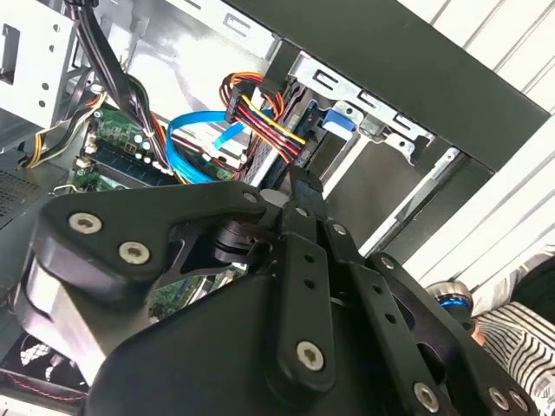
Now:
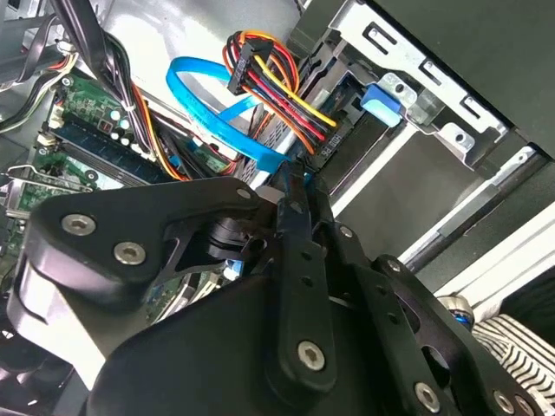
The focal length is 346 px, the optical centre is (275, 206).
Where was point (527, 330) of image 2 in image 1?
[539, 317]
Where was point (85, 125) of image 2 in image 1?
[114, 148]
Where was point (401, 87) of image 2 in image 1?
[350, 110]
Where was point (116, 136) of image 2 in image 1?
[140, 156]
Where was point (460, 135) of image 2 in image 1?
[402, 142]
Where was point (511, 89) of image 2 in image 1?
[427, 108]
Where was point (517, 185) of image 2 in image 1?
[449, 178]
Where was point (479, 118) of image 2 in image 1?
[409, 129]
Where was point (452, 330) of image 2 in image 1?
on the gripper
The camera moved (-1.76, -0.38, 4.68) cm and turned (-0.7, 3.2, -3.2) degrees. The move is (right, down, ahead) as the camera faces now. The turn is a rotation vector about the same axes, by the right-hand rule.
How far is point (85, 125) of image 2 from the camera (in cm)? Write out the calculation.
Same point in image 1: (114, 148)
Lens distortion: small
With the camera's turn undone = (114, 148) rotated by (0.7, -3.2, 3.2) degrees = (93, 132)
Disparity in x = 93 − 85 = 8 px, too small to triangulate
Estimated depth ≈ 28.5 cm
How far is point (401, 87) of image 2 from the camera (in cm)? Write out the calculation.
Same point in image 1: (350, 110)
Lens distortion: small
With the camera's turn undone = (350, 110) rotated by (0.7, -3.2, 3.2) degrees = (336, 110)
Disparity in x = 336 − 401 = -65 px
Pixels from centre = 336 − 275 = 61 px
Depth = (focal length × move right − pixels from centre × move ahead) / disparity = (346 × (-1.76) − 61 × 4.68) / (-65) = (-608.96 − 285.48) / (-65) = -894.44 / (-65) = 13.8 cm
